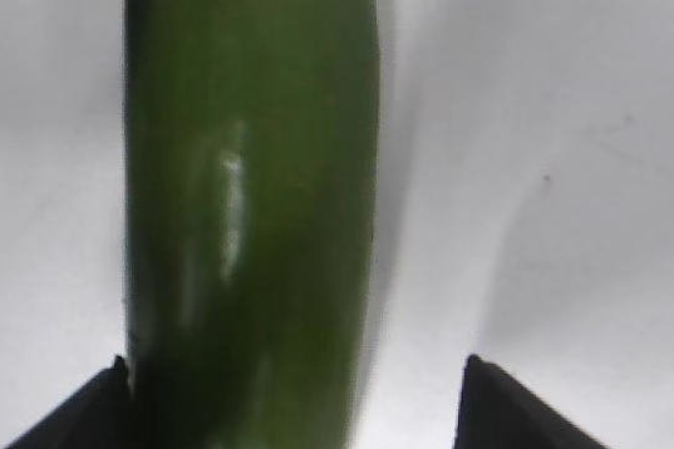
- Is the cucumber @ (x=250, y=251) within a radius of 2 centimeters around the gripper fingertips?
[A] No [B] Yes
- A
